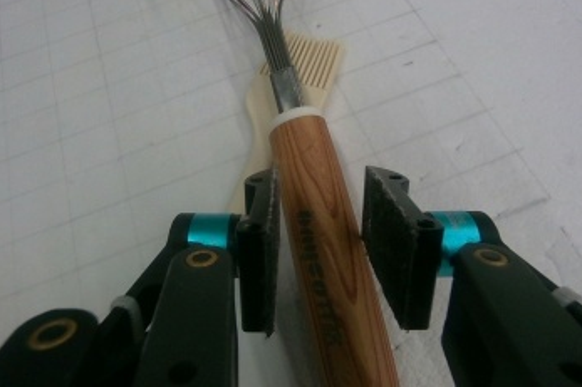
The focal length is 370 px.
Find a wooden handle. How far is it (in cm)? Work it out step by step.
Position in the image: (332, 270)
Edges: (296, 263), (362, 247)
Span in pixels = sqrt((362 - 296)**2 + (263 - 247)**2) = 68 px
Real span ~ 1.8 cm
Depth = focal length * real span / span in pixels = 370 * 1.8 / 68 = 9.8 cm
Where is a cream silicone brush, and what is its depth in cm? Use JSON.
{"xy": [316, 54], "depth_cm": 15.4}
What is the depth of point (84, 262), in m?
0.133
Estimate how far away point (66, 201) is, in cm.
14.3
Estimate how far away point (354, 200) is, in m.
0.122
